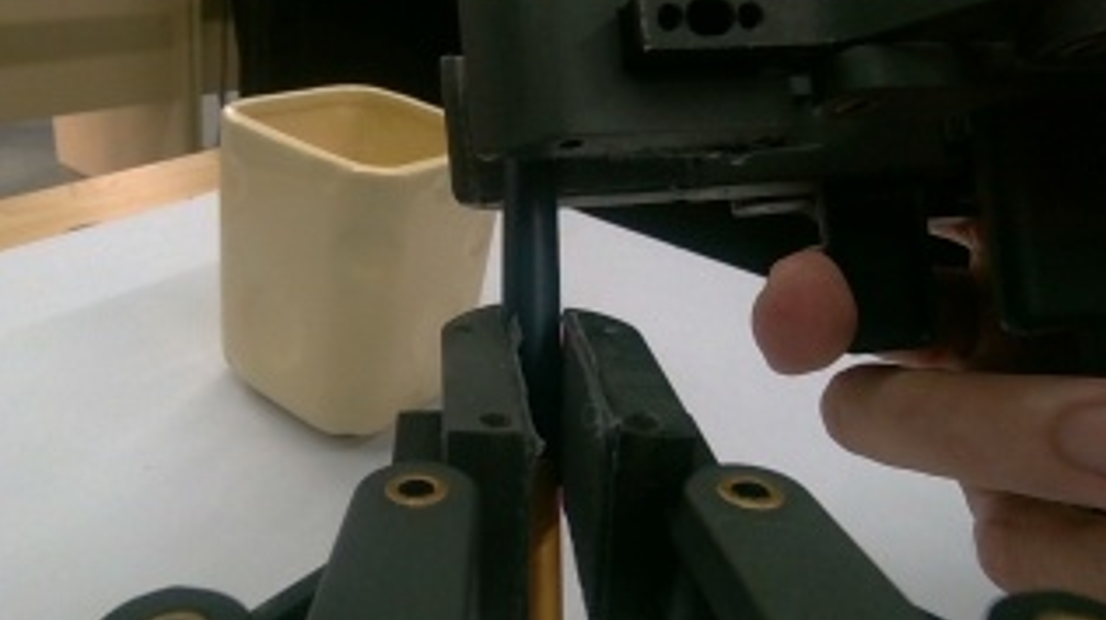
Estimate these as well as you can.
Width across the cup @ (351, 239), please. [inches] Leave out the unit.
3.8
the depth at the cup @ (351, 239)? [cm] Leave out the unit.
24.3
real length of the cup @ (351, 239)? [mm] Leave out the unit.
140
